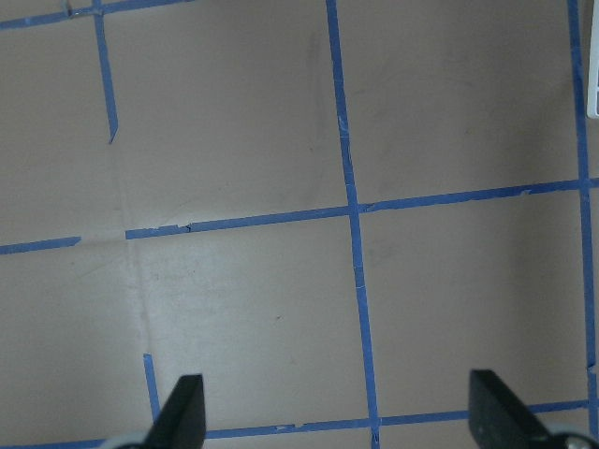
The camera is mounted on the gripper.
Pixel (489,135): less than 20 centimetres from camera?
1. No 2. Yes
1
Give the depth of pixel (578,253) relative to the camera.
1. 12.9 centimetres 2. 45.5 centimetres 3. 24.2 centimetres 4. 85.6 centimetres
2
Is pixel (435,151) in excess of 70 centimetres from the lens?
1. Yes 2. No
2
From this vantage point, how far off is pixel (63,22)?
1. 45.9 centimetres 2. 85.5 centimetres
1
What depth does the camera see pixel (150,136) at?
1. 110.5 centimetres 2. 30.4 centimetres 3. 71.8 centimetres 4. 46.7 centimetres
4
